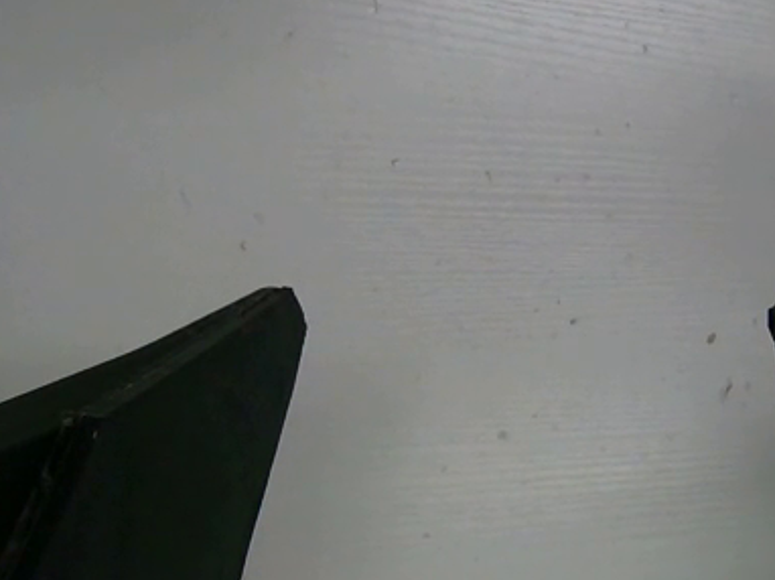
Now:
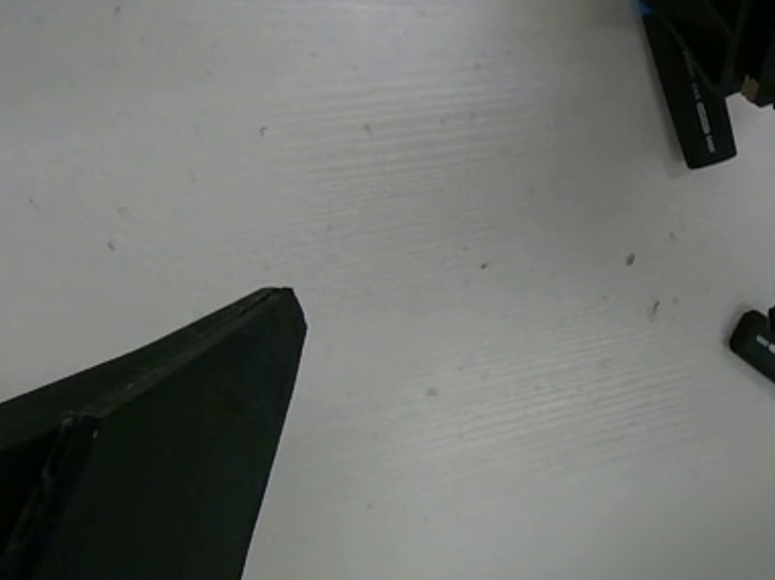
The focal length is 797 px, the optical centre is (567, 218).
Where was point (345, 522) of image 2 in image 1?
[401, 547]
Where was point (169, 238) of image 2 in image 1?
[294, 248]
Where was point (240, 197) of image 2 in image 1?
[363, 221]
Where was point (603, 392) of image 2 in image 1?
[665, 464]
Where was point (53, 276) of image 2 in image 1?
[187, 266]
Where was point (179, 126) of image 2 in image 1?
[322, 147]
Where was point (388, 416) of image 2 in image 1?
[459, 451]
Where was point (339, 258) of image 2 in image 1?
[441, 292]
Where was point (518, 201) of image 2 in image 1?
[614, 265]
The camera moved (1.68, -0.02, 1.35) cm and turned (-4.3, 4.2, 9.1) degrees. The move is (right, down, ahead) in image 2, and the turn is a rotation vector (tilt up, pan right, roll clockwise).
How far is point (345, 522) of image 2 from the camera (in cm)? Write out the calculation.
In image 1: (401, 547)
Lens distortion: small
Without the rotation = (401, 547) rotated by (4.3, -4.2, -9.1) degrees = (394, 510)
Parallax in x = 394 - 345 = 49 px
Pixels from centre = 394 - 567 = -173 px
Depth = (focal length × move right - pixels from centre × move ahead) / parallax = (797 × 1.68 - (-173) × 1.35) / 49 = (1338.96 - (-233.55)) / 49 = 1572.51 / 49 = 32.1 cm
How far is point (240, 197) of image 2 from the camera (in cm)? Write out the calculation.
In image 1: (363, 221)
Lens distortion: small
Without the rotation = (363, 221) rotated by (4.3, -4.2, -9.1) degrees = (298, 198)
Parallax in x = 298 - 240 = 58 px
Pixels from centre = 298 - 567 = -269 px
Depth = (focal length × move right - pixels from centre × move ahead) / parallax = (797 × 1.68 - (-269) × 1.35) / 58 = (1338.96 - (-363.15)) / 58 = 1702.11 / 58 = 29.3 cm
